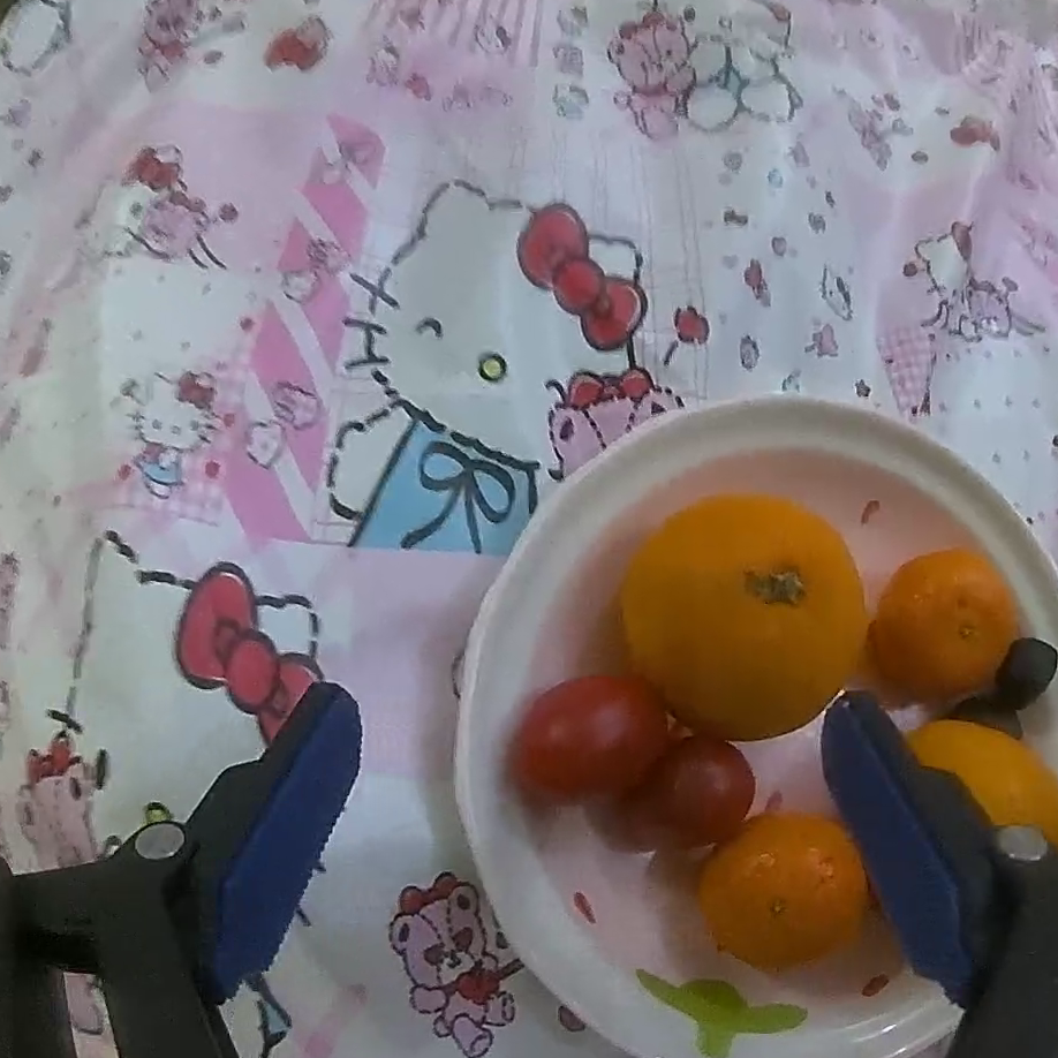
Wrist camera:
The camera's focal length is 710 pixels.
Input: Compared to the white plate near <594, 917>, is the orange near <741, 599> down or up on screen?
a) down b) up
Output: b)
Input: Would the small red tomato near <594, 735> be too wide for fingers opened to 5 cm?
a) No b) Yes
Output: a)
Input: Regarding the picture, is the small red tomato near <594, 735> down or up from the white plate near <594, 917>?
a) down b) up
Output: b)
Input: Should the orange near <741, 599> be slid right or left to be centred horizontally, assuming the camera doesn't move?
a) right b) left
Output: b)
